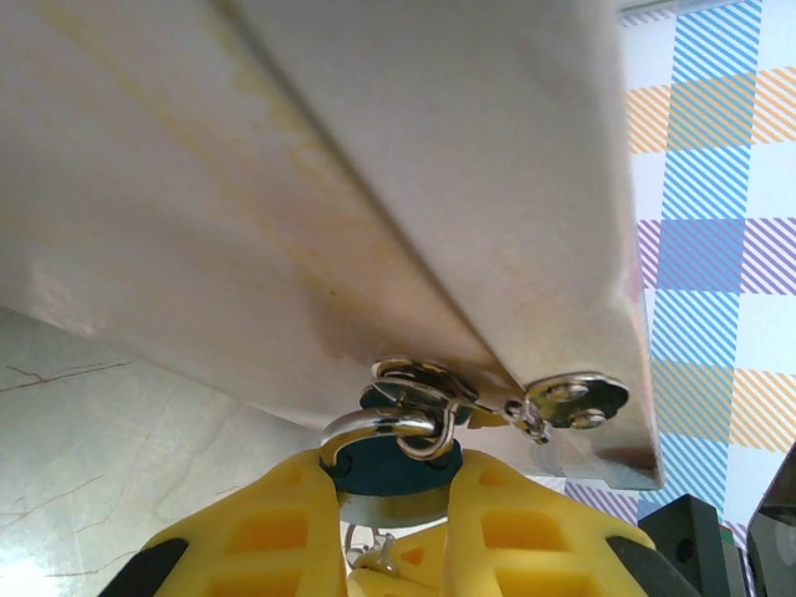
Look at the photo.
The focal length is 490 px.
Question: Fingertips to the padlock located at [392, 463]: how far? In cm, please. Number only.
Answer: 1.1

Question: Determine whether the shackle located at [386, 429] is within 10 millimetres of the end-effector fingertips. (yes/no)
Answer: no

